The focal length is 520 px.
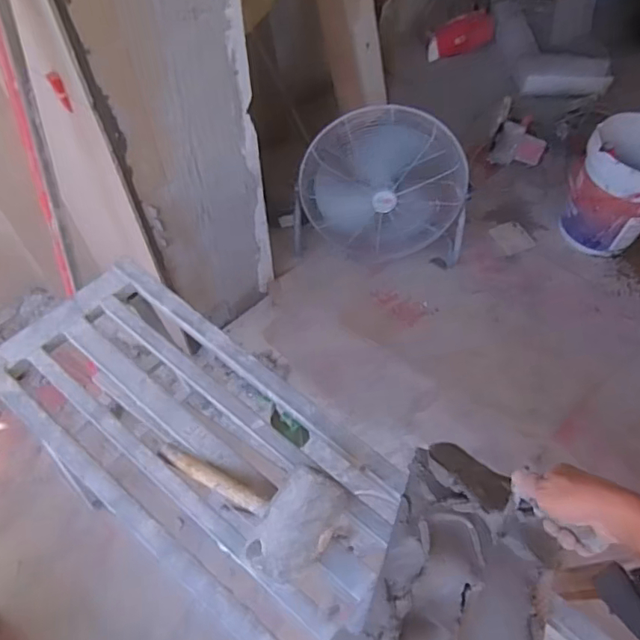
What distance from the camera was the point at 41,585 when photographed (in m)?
1.143

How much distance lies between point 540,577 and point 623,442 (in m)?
0.932

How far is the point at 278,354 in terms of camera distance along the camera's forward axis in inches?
58.36

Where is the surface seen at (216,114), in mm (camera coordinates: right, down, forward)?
(-205, -410, 1104)

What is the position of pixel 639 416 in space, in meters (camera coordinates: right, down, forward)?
(0.857, 0.260, 1.345)

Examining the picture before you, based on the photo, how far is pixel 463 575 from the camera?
1.932ft

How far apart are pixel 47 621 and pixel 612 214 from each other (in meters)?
1.779

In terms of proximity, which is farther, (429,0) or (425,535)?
(429,0)

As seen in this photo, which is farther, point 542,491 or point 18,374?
point 18,374

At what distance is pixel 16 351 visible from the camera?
784mm

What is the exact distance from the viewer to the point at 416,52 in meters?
2.101

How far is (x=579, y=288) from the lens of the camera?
5.235ft

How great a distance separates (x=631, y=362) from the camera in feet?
4.596

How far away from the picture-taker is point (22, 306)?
5.161ft

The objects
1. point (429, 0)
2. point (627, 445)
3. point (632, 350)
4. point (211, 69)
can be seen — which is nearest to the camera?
point (211, 69)

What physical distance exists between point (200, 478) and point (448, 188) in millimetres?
1072

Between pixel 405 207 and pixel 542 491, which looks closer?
pixel 542 491

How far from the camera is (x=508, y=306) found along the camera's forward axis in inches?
62.92

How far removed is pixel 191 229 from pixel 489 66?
1473 mm

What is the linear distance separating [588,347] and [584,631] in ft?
3.204

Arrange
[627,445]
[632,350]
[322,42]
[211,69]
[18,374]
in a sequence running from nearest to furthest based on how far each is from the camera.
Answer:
[18,374] < [211,69] < [627,445] < [632,350] < [322,42]

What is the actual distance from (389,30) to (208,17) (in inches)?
50.94

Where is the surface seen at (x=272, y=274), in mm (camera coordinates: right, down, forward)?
(-135, -129, 1551)
